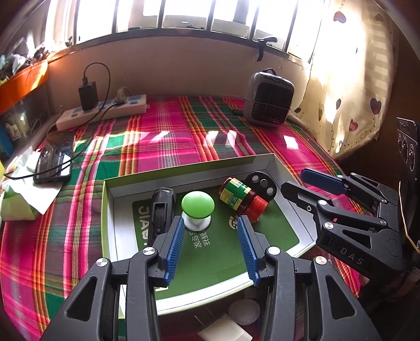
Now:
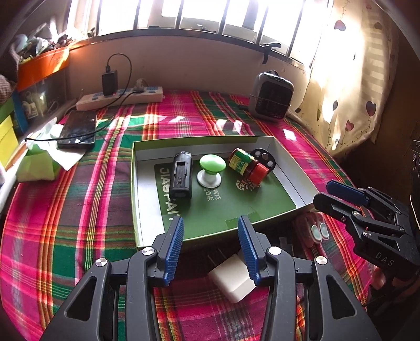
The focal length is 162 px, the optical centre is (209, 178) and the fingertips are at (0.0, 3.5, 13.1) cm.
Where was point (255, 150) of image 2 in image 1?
[251, 174]
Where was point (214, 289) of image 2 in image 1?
out of view
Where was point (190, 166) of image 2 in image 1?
[171, 206]
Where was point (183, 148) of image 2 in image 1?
[163, 181]
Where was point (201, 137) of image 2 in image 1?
[186, 165]
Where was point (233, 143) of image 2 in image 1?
[225, 168]
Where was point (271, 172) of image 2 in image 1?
[271, 200]
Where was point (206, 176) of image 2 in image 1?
[191, 219]
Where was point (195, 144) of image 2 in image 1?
[178, 174]
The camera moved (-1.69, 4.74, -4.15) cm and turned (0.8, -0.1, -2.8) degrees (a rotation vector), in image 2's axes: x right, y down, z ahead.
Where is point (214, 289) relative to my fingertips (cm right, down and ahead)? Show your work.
In image 1: out of view, so can't triangulate
Estimated depth ~ 13.0 cm
Right of the camera ~ 0.5 cm
Down from the camera ~ 10.8 cm
Offset = (right, down, depth) - fingertips = (0.5, 10.8, 13.0) - (0.0, 3.5, 13.1) = (0.5, 7.3, -0.1) cm
Between the fingers? no
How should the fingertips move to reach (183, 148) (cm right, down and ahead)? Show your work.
In image 1: (163, 181)
Lens distortion: small
Corrected for the turn = (163, 181) rotated by (-0.8, 0.1, 2.8) degrees = (163, 181)
Parallax in y = 181 - 148 = 33 px
Pixels from centre = 181 - 178 = 3 px
Depth = (focal length * move down - pixels from centre * move ahead) / parallax = (162 * 4.74 - 3 * (-4.15)) / 33 = (767.88 - (-12.45)) / 33 = 780.33 / 33 = 23.6 cm
Right of the camera = (x - centre x) * depth / focal length = (183 - 209) * 23.6 / 162 = -3.8 cm
Down from the camera = (y - centre y) * depth / focal length = (148 - 178) * 23.6 / 162 = -4.4 cm
Offset = (right, down, depth) - fingertips = (-3.8, -4.4, 23.6) - (0.0, 3.5, 13.1) = (-3.8, -7.9, 10.5) cm
Between the fingers? no
